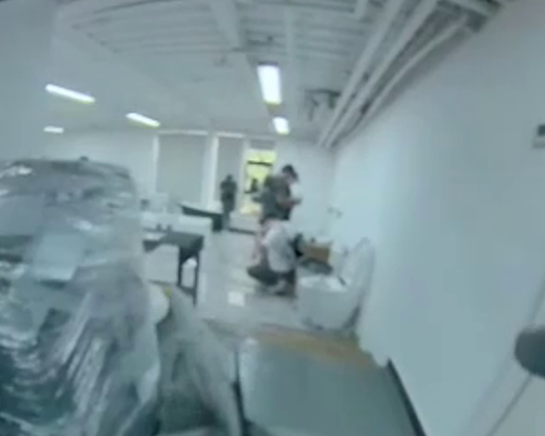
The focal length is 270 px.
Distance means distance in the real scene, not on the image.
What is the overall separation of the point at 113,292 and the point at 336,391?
1403 mm

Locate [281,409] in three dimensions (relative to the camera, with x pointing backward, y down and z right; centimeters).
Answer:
(-115.9, 94.5, 7.2)

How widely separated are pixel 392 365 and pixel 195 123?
4.281 metres

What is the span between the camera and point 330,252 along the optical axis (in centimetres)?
355.5

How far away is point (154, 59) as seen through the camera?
3.122 m

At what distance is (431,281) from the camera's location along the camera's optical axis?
59.69 inches

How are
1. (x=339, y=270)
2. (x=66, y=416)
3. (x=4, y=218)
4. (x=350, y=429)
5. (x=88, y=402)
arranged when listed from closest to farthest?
(x=4, y=218), (x=66, y=416), (x=88, y=402), (x=350, y=429), (x=339, y=270)

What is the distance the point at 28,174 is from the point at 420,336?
1832mm

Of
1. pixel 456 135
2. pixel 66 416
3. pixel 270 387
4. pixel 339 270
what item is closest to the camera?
pixel 66 416

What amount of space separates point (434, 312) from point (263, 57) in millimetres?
2947

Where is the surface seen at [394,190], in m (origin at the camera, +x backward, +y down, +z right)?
(-2.443, -0.268, 1.074)

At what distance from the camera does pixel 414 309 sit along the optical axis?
161.3cm

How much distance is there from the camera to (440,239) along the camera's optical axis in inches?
60.50

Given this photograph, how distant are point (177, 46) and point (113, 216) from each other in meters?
3.014

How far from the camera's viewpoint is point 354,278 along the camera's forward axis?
106.46 inches

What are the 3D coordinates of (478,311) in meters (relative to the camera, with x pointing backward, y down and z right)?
(-1.029, 0.346, 0.907)

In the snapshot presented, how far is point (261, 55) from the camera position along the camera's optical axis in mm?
2955

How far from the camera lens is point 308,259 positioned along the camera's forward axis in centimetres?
347.4

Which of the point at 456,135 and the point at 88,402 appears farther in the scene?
the point at 456,135

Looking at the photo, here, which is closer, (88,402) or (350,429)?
(88,402)

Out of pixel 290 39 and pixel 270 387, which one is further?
pixel 290 39

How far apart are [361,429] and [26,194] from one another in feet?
5.208

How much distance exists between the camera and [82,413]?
41.9 centimetres
